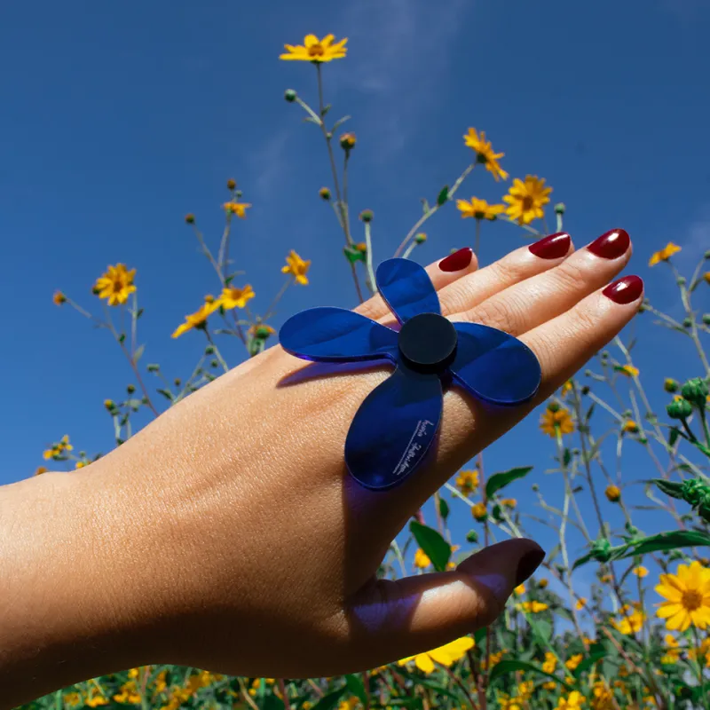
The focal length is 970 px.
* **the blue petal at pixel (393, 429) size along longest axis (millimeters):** 38
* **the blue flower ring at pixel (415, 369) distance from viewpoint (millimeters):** 306
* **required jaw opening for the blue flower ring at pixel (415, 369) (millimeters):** 82
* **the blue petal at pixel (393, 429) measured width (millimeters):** 24
